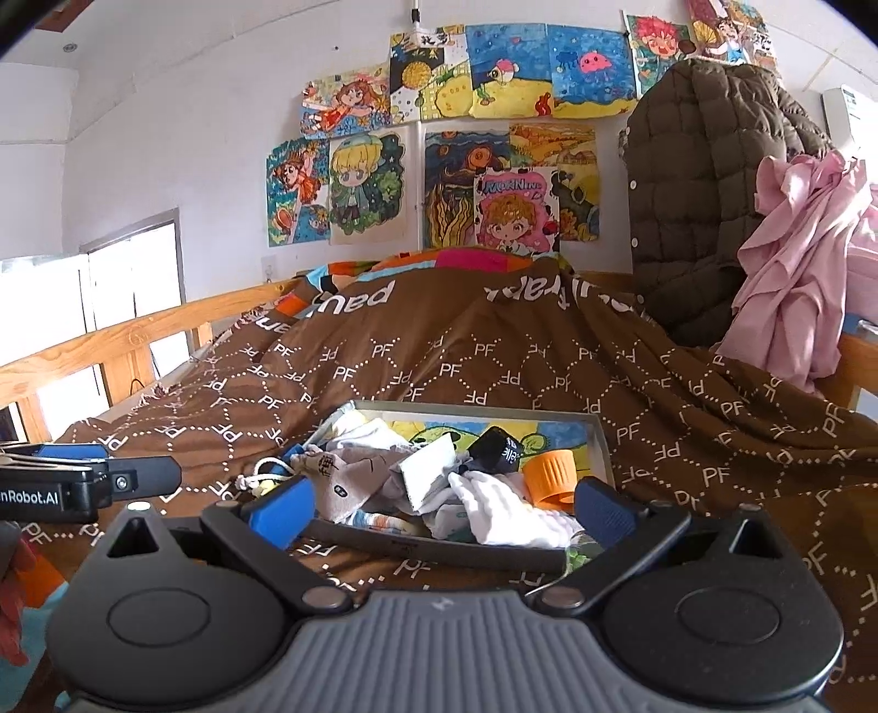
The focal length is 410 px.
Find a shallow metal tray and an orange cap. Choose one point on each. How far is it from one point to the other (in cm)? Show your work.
Shallow metal tray: at (439, 552), depth ≈ 32.3 cm
Orange cap: at (551, 475), depth ≈ 32.8 cm
Offset across the image ≈ 11.4 cm
Depth offset = 32.8 - 32.3 = 0.5 cm
Total distance = √(offset across the image² + depth offset²) = √(11.4² + 0.5²) = 11.4 cm
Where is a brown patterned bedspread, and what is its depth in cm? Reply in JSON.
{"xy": [713, 438], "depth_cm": 37.2}
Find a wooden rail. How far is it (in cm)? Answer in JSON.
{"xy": [110, 351], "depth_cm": 51.5}
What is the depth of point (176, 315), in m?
0.677
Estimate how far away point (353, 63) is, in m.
1.023
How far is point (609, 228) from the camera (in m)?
1.064
